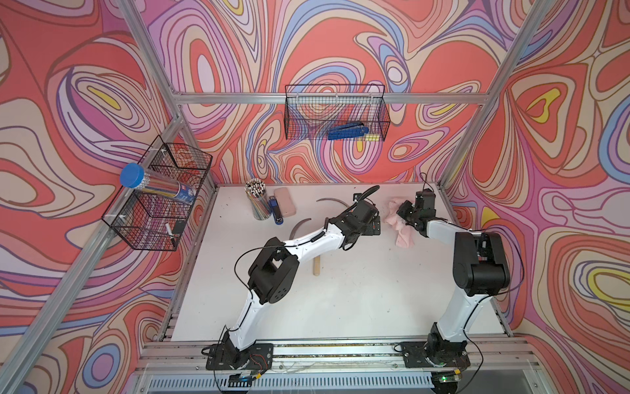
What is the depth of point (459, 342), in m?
0.642
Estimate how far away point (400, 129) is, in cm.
103.5
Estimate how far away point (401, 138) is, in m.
1.078
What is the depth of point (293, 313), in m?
0.850
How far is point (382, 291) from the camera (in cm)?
88.5
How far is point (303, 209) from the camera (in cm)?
110.6
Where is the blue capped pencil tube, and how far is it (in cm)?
(134, 175), 63.1 cm
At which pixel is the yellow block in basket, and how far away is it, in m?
(373, 137), 0.858 m
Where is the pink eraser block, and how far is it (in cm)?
(288, 209), 109.8 cm
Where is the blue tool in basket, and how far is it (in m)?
(357, 130), 0.873 m
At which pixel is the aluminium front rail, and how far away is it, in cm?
(514, 358), 75.2 cm
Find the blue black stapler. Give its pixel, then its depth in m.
(278, 219), 1.069 m
